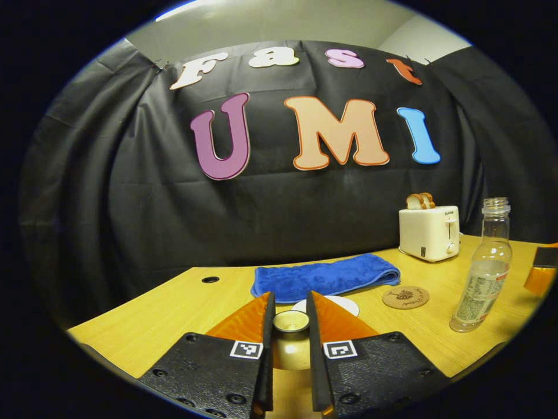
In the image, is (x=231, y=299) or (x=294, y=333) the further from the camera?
(x=231, y=299)

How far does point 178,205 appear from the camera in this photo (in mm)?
605

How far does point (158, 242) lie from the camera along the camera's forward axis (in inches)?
22.18

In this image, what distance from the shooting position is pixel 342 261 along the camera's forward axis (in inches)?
18.34

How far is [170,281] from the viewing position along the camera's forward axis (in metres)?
0.440

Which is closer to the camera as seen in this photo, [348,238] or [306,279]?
[306,279]

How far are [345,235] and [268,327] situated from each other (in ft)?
1.764

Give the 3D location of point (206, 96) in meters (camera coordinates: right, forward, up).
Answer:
(-0.310, 0.601, 0.533)

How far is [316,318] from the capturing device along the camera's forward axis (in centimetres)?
9.9

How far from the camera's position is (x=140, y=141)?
0.535 m

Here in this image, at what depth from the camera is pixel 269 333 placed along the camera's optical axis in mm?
83

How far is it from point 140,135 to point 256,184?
21.59 inches

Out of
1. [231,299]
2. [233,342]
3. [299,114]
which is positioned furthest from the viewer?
[299,114]

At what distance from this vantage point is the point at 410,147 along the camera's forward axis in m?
0.529

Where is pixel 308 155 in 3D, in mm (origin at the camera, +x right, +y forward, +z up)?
(90, 551, 191)

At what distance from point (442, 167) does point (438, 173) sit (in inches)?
1.54

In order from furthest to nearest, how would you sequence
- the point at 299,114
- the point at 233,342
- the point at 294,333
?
the point at 299,114
the point at 294,333
the point at 233,342

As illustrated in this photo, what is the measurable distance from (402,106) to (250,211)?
0.783m

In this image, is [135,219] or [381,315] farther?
[135,219]

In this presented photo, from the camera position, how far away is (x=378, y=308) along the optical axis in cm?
23.6

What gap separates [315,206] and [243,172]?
26.2 centimetres

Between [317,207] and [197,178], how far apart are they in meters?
0.428

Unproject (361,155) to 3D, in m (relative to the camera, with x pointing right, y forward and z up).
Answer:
(0.269, 0.543, 0.203)
